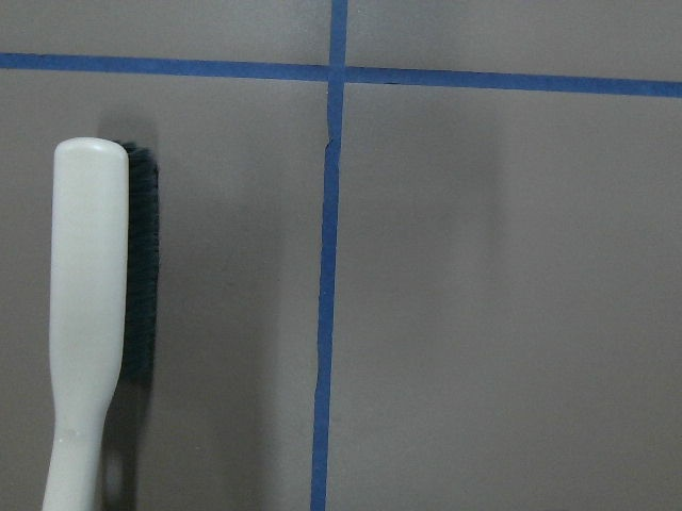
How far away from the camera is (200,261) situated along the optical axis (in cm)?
32.2

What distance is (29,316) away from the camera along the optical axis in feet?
1.06

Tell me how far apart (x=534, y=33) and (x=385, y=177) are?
13.3 centimetres

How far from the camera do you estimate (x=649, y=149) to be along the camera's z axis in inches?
12.60

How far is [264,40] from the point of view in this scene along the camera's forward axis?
316 mm

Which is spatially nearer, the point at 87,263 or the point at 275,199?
the point at 87,263

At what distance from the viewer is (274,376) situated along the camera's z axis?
325mm

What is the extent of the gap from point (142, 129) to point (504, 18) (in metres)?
0.24

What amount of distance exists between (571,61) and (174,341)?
31.6 centimetres

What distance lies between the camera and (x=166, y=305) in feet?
1.06

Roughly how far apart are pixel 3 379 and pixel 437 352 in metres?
0.29

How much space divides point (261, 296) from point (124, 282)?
0.273 feet

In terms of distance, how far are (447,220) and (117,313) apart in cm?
20.9

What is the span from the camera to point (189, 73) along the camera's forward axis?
12.45 inches

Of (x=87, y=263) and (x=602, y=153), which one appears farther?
(x=602, y=153)

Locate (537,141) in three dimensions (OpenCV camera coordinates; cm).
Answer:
(12.6, -7.3, 31.9)

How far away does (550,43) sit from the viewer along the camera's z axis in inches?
12.47

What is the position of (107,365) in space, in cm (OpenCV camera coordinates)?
(-13.4, 6.4, 28.1)

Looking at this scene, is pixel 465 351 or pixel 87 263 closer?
pixel 87 263

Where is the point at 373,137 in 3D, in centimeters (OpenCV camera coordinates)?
(2.0, -7.5, 31.9)

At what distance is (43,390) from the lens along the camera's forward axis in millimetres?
324
